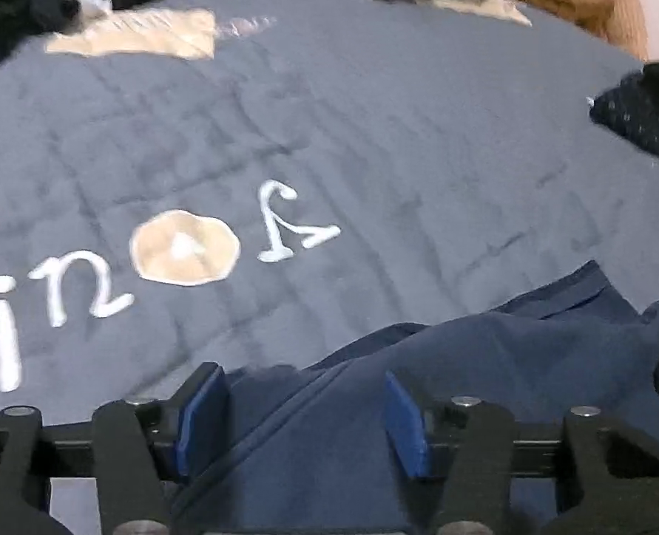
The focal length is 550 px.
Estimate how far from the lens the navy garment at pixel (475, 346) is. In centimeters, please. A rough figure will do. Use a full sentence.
The navy garment at pixel (475, 346) sits 18 cm from the camera.
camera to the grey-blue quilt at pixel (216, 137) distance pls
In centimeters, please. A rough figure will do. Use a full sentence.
The depth of the grey-blue quilt at pixel (216, 137) is 37 cm.
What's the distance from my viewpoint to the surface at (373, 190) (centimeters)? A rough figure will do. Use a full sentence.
In camera coordinates, the surface at (373, 190) has a depth of 34 cm.
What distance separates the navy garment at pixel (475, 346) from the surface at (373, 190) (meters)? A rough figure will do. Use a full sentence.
The actual distance between the navy garment at pixel (475, 346) and the surface at (373, 190) is close to 0.17 m.
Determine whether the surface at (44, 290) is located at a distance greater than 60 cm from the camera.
no
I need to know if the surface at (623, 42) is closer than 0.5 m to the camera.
no
